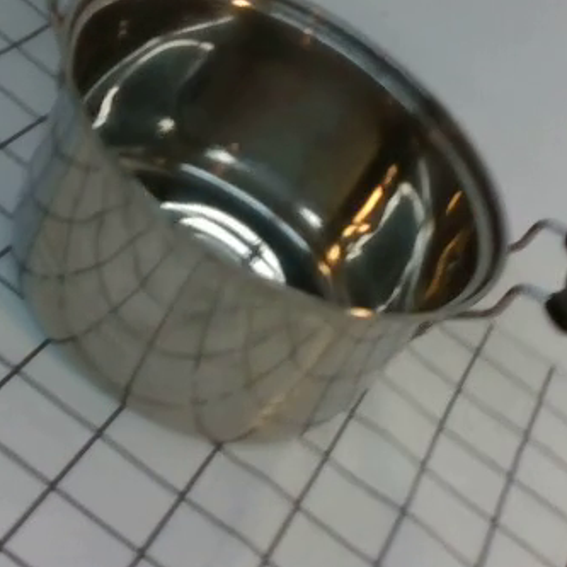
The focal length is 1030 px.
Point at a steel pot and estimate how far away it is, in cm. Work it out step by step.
Pixel: (256, 206)
Edges: (111, 389), (386, 57)
Apparent size = √((386 - 111)² + (389 - 57)²) = 431 px
True size ≈ 23.1 cm
Depth = focal length · true size / apparent size = 1030 · 23.1 / 431 = 55.2 cm
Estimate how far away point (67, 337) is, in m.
0.496
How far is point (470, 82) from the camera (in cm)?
59.0
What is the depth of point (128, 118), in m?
0.546
